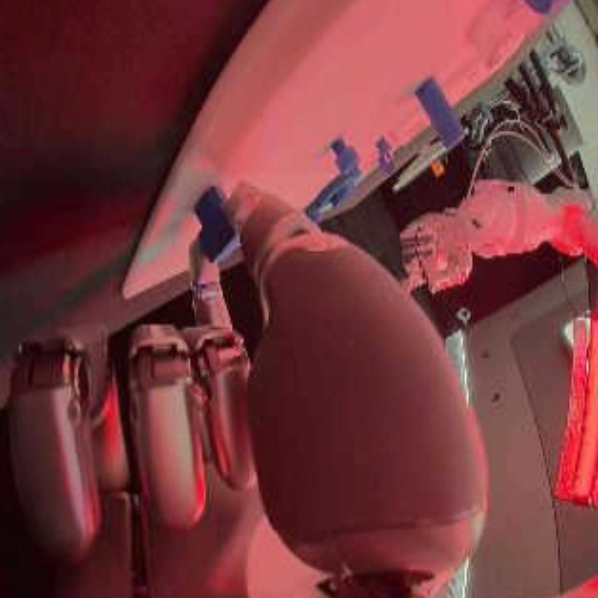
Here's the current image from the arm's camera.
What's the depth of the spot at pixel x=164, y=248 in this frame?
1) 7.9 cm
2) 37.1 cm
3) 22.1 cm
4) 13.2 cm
4

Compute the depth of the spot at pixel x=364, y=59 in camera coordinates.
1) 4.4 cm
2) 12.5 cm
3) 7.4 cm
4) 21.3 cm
3

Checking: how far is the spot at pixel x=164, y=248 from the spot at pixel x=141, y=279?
3.0 cm

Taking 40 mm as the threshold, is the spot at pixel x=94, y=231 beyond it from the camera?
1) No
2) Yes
2

